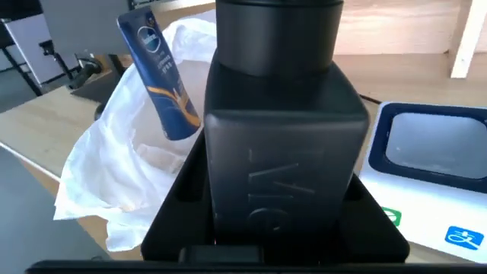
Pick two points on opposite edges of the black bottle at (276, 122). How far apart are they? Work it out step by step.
Physical size ~ 3.6 cm
Edges: (205, 122), (368, 122)
Apparent size = 368 - 205 = 163 px
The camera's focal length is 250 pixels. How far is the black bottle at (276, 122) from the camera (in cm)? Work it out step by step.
Distance = focal length * physical size / apparent size = 250 * 3.6 / 163 = 5.5 cm
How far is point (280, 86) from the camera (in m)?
0.06
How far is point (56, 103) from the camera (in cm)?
77.2
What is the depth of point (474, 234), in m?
0.17
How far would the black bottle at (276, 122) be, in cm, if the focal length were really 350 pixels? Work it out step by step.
Distance = focal length * physical size / apparent size = 350 * 3.6 / 163 = 7.7 cm
